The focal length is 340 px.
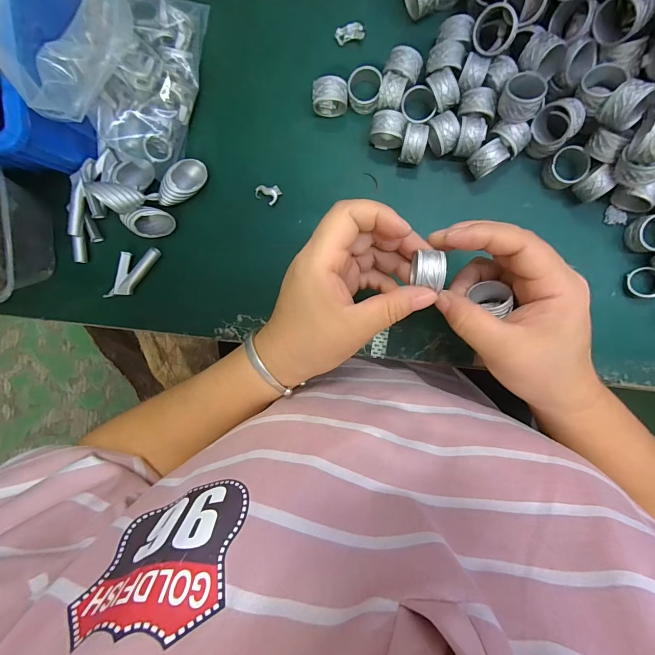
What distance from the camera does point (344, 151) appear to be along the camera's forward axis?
0.935 feet

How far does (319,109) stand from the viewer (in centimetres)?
27.0

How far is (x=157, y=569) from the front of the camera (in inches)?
4.86

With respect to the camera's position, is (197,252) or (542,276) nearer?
(542,276)

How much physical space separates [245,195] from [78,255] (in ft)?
0.536

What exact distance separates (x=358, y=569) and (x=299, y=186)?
0.884ft

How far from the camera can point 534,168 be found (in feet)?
0.902

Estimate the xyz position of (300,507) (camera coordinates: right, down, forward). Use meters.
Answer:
(-0.013, 0.084, 0.158)

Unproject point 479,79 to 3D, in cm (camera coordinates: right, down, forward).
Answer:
(11.0, -18.0, 24.8)

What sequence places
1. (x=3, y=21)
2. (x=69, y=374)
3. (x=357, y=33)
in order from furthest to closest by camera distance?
(x=69, y=374), (x=357, y=33), (x=3, y=21)

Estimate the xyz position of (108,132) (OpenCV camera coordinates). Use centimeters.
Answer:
(-16.7, -14.9, 26.0)

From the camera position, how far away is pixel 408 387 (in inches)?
9.84

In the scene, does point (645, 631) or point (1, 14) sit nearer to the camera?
point (645, 631)

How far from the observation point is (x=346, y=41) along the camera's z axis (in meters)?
0.273

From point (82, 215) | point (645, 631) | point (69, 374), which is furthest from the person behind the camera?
point (69, 374)

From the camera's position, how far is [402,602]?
12.9 cm

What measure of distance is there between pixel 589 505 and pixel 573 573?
36 millimetres

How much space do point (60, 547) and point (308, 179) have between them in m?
0.284

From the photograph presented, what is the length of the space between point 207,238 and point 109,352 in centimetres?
27.8

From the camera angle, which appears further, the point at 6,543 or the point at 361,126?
the point at 361,126

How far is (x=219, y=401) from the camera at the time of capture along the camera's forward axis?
0.220 metres

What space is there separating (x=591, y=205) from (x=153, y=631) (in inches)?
14.51

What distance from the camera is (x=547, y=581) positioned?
0.144 metres
